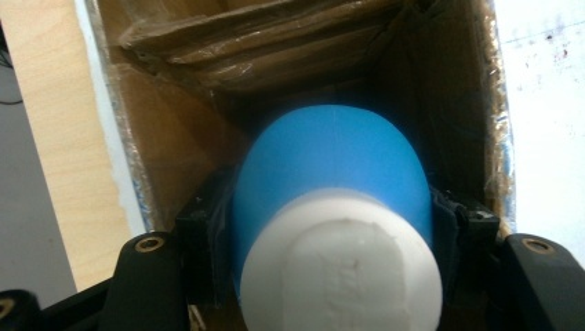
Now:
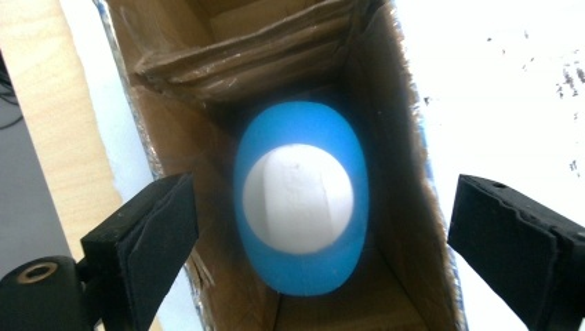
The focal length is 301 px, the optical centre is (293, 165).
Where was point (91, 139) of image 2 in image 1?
[91, 123]
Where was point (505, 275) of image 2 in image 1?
on the gripper
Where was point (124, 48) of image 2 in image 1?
[108, 14]
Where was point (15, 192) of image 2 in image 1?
[25, 168]
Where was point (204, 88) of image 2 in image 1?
[213, 74]
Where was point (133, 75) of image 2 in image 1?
[116, 48]
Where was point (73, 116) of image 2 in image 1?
[73, 96]
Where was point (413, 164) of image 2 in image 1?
[485, 196]
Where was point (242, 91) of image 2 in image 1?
[257, 80]
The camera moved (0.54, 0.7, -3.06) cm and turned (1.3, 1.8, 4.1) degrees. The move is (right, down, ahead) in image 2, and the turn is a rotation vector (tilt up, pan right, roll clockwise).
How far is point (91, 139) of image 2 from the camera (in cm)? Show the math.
Same point in image 1: (91, 123)
Lens distortion: small
Corrected for the turn = (91, 123) rotated by (-1.3, -1.8, -4.1) degrees = (75, 144)
Disparity in x = 75 - 91 = -16 px
Pixels from centre = 75 - 293 = -218 px
Depth = (focal length * move right - pixels from centre * move ahead) / disparity = (301 * 0.54 - (-218) * (-3.06)) / (-16) = (162.54 - 667.08) / (-16) = -504.54 / (-16) = 31.5 cm
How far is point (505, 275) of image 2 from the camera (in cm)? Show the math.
Same point in image 1: it moves with the camera, so can't triangulate
Depth by eye ~ 7.3 cm
